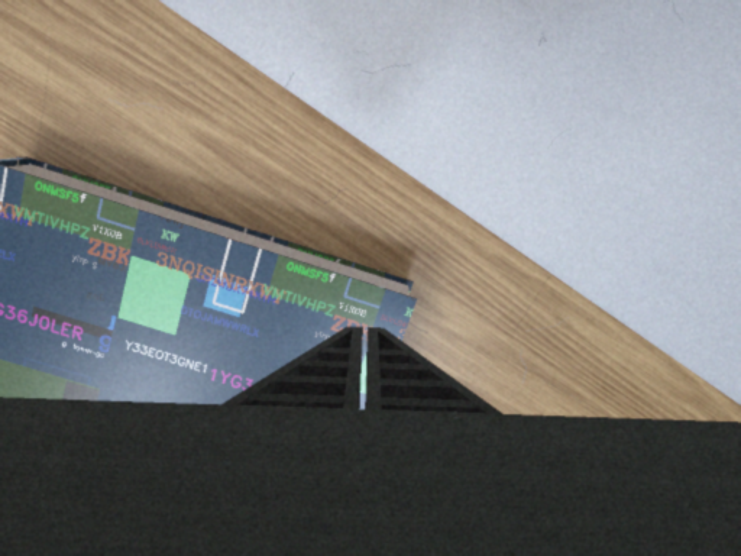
Query: my fingertips and the book at pixel <161, 294>: how far apart?
(1) 2 centimeters
(2) 9 centimeters
(3) 4 centimeters
Result: 2
Query: my fingertips and point <440, 303>: how far apart?
(1) 4 centimeters
(2) 9 centimeters
(3) 6 centimeters
(4) 2 centimeters
Result: 2
Query: my fingertips and point <132, 338>: how far apart?
(1) 10 centimeters
(2) 7 centimeters
Result: 1
